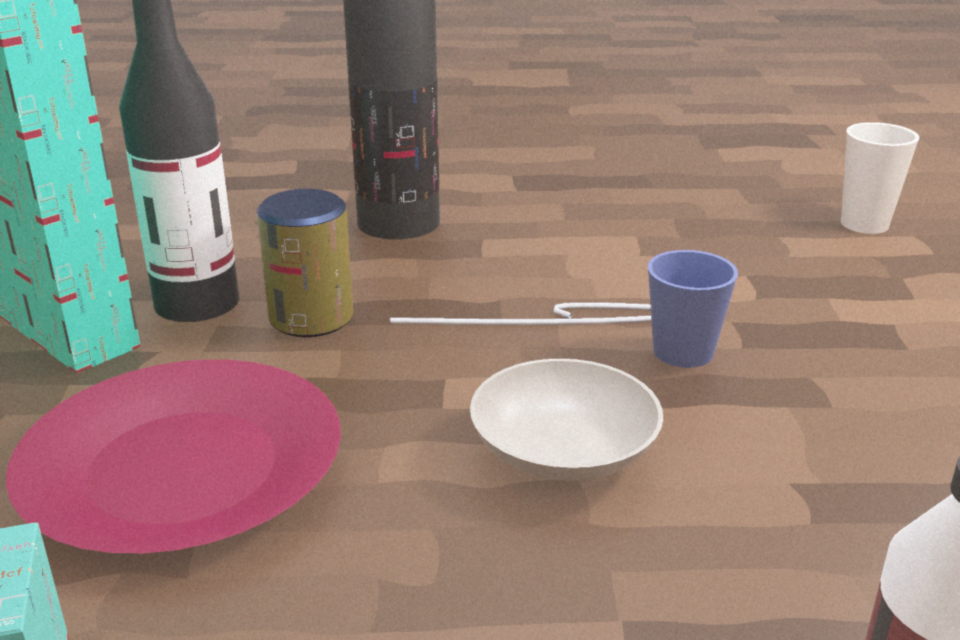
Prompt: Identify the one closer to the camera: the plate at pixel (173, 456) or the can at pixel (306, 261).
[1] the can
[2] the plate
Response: 2

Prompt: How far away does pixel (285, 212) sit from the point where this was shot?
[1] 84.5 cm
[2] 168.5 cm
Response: 1

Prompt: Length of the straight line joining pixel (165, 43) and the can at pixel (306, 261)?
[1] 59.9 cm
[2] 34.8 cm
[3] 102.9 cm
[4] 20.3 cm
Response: 4

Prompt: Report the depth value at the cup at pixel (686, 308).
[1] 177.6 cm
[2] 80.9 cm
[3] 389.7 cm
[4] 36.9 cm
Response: 2

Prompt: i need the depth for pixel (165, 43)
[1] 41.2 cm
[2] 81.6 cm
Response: 2

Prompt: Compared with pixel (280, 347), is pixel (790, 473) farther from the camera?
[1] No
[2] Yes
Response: 1

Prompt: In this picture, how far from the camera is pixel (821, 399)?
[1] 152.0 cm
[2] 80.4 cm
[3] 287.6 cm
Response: 2

